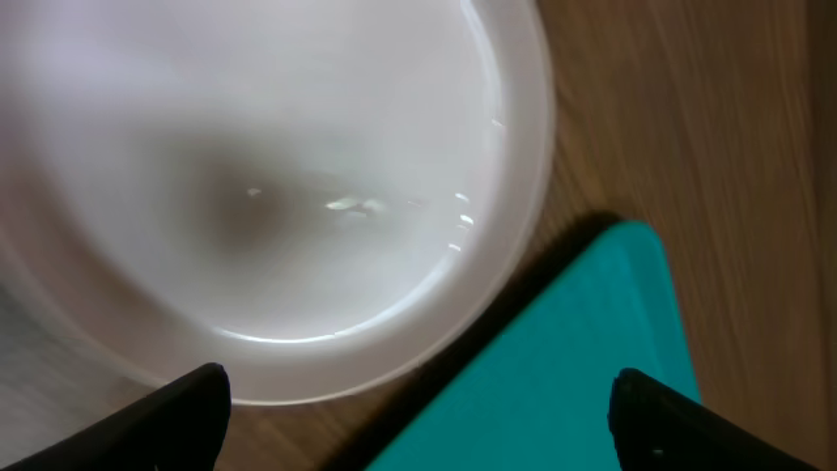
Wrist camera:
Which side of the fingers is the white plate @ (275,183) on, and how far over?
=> 0.055 m to the left.
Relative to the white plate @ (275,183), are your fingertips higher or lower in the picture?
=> Lower.
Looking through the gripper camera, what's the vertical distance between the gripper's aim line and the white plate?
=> 0.019 m up.
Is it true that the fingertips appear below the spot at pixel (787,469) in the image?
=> No.
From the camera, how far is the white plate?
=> 0.161 m.
